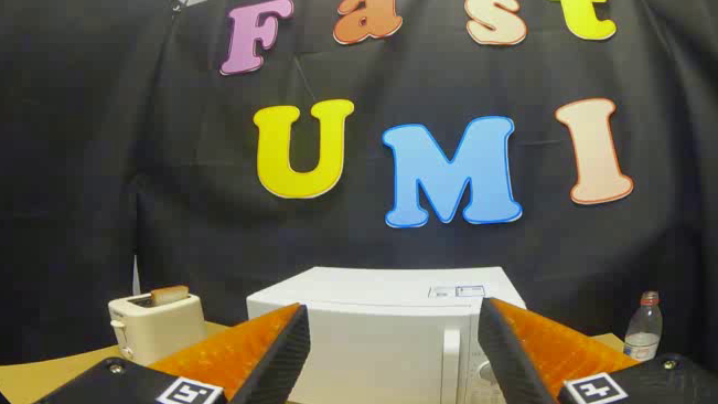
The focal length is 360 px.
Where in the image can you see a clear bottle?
(643,328)

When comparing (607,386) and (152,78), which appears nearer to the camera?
(607,386)

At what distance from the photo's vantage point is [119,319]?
569 mm

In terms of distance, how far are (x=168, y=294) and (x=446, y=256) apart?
0.641 metres

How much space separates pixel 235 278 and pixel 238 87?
0.686 metres

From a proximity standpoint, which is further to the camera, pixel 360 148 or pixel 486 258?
pixel 360 148

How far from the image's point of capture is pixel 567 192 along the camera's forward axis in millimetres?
748

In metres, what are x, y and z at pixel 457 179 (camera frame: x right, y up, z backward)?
(0.238, 0.061, -0.855)

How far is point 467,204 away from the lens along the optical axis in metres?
0.841

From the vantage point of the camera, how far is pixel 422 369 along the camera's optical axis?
43.2cm

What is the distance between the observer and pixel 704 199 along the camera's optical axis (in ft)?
1.819

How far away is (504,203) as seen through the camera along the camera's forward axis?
31.67 inches

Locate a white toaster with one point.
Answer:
(157, 325)

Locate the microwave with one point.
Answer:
(384,353)

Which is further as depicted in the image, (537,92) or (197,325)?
(537,92)

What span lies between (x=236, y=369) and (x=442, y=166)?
0.827 m

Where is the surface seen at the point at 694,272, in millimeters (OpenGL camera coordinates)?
(782, -229, -568)

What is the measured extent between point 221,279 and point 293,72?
29.84 inches

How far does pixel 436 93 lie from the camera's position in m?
0.913

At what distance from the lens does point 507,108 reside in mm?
842
